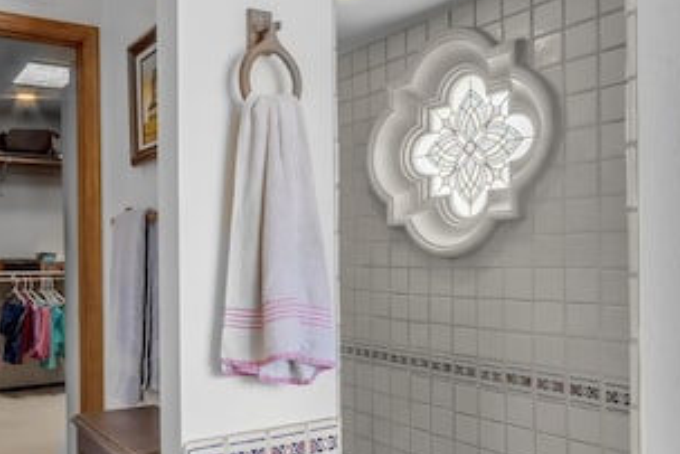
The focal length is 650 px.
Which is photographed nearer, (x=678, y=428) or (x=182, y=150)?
(x=678, y=428)

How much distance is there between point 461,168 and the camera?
2.45 meters

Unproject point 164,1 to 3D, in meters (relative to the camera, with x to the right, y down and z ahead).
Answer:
(-0.39, -0.50, 1.42)

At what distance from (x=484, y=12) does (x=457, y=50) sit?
14cm

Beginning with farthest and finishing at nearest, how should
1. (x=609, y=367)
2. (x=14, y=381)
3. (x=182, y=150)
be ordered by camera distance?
(x=14, y=381), (x=609, y=367), (x=182, y=150)

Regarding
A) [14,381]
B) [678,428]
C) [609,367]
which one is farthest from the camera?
[14,381]

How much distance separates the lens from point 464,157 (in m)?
2.45

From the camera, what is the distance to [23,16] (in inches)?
96.4

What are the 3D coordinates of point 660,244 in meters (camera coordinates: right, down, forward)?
(0.50, 0.03, 1.19)

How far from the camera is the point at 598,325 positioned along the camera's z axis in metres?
2.07

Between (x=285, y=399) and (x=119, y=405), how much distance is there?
0.98 metres

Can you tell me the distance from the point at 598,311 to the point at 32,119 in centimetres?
500

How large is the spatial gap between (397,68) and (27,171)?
406 cm

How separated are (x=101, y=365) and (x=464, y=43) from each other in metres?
1.82

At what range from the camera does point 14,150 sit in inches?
198

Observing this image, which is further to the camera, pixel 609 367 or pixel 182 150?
pixel 609 367

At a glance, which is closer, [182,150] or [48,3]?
[182,150]

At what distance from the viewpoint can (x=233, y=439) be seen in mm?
1379

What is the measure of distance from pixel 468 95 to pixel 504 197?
17.2 inches

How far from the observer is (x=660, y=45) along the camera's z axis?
1.21m

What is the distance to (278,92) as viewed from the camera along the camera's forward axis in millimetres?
1510

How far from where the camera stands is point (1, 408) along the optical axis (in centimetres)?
465

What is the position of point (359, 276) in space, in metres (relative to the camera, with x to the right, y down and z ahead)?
(0.06, 0.21, 2.86)
